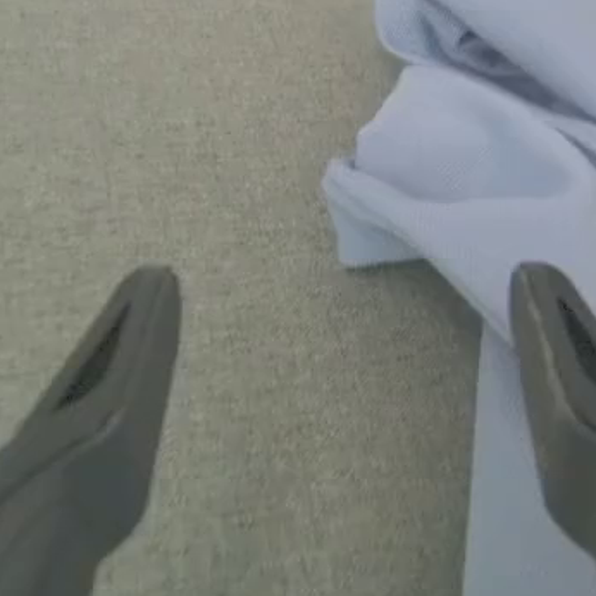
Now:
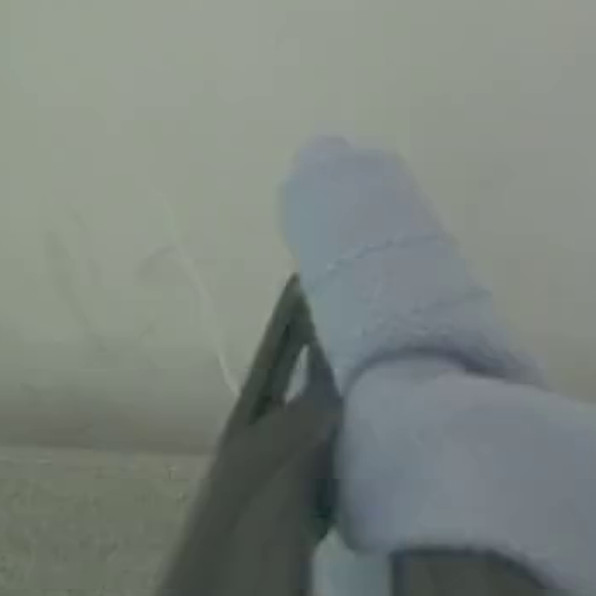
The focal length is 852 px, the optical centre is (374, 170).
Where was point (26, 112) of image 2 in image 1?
out of view
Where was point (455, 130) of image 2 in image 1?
out of view
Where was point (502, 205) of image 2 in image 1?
out of view
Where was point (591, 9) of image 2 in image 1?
out of view
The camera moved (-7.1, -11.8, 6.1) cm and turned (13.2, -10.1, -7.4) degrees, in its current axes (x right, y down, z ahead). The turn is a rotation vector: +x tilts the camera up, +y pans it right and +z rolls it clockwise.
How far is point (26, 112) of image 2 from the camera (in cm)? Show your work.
Match in image 1: out of view, so can't triangulate
Estimated depth ≈ 30.2 cm
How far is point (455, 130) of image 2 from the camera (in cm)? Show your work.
Match in image 1: out of view, so can't triangulate
Estimated depth ≈ 29.9 cm
